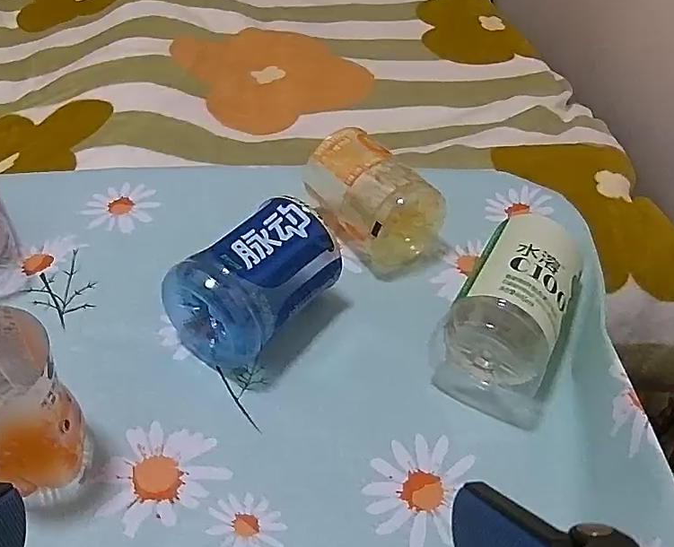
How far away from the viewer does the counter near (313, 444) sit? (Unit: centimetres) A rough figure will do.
Looks like 33 cm.
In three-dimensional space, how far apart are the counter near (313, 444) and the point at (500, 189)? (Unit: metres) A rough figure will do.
About 0.26 m apart.
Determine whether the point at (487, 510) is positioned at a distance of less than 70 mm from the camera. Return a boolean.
false
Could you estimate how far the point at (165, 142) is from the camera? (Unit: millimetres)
Maybe 767 mm.
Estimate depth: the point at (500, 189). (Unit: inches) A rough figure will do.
I'd say 20 in.
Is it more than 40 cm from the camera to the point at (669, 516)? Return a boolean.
false
